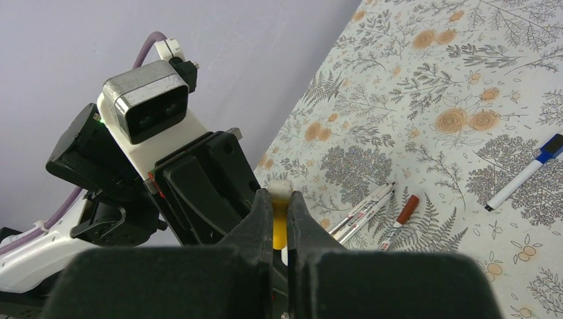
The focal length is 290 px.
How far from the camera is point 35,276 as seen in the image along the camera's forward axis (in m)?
0.34

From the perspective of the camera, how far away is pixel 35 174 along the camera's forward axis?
577mm

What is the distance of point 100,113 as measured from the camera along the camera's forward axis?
0.17 meters

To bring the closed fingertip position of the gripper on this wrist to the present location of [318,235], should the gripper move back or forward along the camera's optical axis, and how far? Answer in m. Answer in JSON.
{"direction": "back", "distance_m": 0.061}

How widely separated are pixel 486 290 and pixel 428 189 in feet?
1.29

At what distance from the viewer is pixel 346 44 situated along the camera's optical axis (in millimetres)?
659

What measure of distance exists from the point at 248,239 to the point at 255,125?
67.0 cm

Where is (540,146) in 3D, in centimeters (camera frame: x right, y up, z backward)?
(28.1, 1.8, -31.3)

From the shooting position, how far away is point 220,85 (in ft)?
2.18

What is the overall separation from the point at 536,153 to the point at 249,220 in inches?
14.15

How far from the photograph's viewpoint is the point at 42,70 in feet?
1.70

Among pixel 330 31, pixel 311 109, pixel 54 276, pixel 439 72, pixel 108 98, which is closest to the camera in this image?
pixel 108 98

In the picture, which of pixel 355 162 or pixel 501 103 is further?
pixel 355 162

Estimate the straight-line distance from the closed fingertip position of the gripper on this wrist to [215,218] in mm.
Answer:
61

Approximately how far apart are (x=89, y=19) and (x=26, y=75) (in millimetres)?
150

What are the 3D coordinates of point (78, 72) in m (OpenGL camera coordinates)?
(-0.390, 0.171, -0.541)

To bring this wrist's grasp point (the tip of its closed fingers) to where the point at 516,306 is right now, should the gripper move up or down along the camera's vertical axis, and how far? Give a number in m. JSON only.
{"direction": "down", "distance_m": 0.121}

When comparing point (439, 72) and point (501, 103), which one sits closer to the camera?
point (501, 103)

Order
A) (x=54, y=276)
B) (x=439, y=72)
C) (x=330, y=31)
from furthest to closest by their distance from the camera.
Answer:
(x=330, y=31), (x=439, y=72), (x=54, y=276)

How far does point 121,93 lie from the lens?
0.16 metres

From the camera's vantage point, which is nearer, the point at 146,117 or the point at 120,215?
the point at 146,117

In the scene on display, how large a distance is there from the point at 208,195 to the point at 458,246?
0.30 m

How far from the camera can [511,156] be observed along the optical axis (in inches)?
12.95

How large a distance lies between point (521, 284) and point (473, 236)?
0.197ft

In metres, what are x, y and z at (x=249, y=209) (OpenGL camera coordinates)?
(-0.024, -0.032, -0.199)

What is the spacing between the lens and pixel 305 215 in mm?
107

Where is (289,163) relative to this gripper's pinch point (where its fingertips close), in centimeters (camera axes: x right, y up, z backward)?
(1.2, 1.7, -48.7)
